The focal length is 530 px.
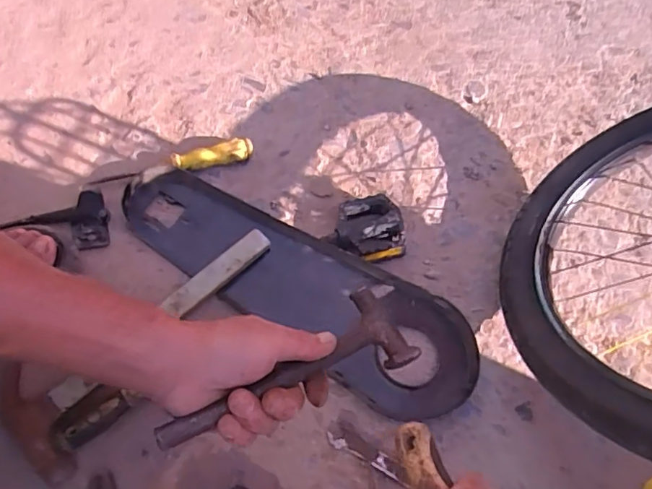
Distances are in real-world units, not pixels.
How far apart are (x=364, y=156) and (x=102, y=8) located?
1.445 ft

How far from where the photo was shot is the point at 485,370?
0.604m

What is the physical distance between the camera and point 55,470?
46.9 centimetres

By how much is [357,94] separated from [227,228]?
0.280 m

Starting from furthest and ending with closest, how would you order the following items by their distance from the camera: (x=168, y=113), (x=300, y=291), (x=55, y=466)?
(x=168, y=113) > (x=300, y=291) > (x=55, y=466)

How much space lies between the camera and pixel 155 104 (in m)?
0.710

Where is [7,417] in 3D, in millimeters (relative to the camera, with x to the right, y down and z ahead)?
(-312, 170, 496)

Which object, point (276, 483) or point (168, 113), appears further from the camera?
point (168, 113)

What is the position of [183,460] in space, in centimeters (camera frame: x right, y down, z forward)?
(-14.3, 21.6, 52.1)

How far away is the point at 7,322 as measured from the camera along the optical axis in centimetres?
32.8

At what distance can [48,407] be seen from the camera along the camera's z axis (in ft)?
1.650

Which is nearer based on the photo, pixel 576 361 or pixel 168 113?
pixel 576 361

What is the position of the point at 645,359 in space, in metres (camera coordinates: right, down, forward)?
(0.363, 0.131, 0.639)

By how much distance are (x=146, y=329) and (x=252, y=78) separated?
1.631 ft

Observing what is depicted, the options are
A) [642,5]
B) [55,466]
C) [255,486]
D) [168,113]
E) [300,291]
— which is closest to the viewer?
[55,466]

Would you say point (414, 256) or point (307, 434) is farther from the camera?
point (414, 256)

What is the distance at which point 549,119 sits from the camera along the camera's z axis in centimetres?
78.4

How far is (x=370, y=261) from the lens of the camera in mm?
635

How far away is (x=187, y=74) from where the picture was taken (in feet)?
2.415

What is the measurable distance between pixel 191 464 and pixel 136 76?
1.692ft

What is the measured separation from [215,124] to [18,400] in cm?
40.9

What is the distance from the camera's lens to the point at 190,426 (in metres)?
0.373

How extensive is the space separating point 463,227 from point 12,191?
1.848ft
